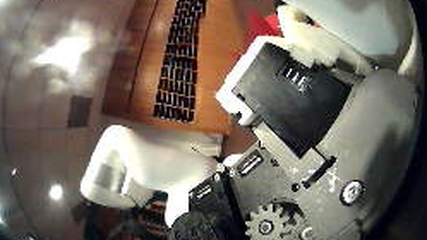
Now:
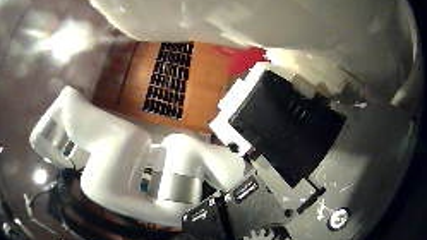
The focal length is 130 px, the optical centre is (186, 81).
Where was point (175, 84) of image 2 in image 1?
[184, 88]
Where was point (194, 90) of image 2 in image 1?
[203, 92]
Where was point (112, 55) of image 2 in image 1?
[118, 64]
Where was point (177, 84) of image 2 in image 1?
[186, 88]
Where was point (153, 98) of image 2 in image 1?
[163, 103]
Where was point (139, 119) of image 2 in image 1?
[151, 125]
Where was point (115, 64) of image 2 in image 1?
[122, 72]
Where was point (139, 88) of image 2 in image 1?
[148, 94]
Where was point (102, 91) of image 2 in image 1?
[110, 101]
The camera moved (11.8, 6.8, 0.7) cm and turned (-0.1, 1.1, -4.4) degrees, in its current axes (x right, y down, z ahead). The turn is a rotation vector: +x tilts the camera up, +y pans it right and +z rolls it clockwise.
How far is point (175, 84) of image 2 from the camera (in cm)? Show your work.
Match in image 1: (184, 88)
Lens distortion: small
Corrected for the turn = (184, 88) rotated by (0.1, -1.1, 4.4) degrees = (181, 88)
Shift in x = 181 - 175 = 6 px, too small to triangulate
Estimated depth ≈ 273.1 cm
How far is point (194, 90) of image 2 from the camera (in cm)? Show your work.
Match in image 1: (203, 92)
Lens distortion: small
Corrected for the turn = (203, 92) rotated by (0.1, -1.1, 4.4) degrees = (200, 93)
Shift in x = 200 - 194 = 6 px, too small to triangulate
Estimated depth ≈ 271.6 cm
